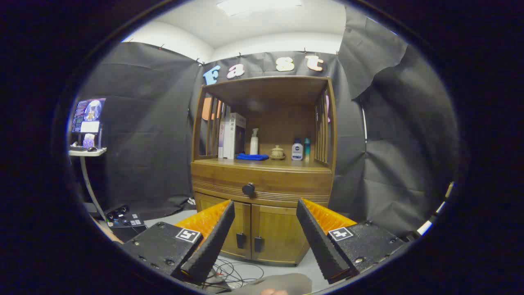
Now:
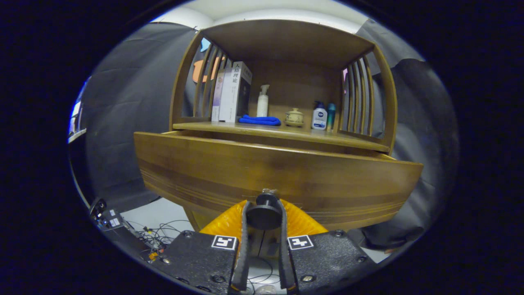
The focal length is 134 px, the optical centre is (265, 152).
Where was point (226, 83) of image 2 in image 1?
[226, 130]
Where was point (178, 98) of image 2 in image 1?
[195, 144]
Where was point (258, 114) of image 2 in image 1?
[251, 151]
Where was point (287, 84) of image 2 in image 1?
[272, 125]
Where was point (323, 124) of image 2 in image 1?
[300, 156]
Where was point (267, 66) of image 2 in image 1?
[256, 111]
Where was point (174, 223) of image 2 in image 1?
hidden
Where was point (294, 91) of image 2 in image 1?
[278, 131]
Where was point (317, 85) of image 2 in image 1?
[295, 123]
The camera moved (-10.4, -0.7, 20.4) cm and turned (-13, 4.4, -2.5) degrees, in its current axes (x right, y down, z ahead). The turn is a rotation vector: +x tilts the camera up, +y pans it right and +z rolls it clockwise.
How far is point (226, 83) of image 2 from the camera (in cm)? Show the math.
In image 1: (226, 130)
Lens distortion: too large to triangulate
Depth ≈ 40.1 cm
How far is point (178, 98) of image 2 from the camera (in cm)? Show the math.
In image 1: (195, 144)
Lens distortion: too large to triangulate
Depth ≈ 26.5 cm
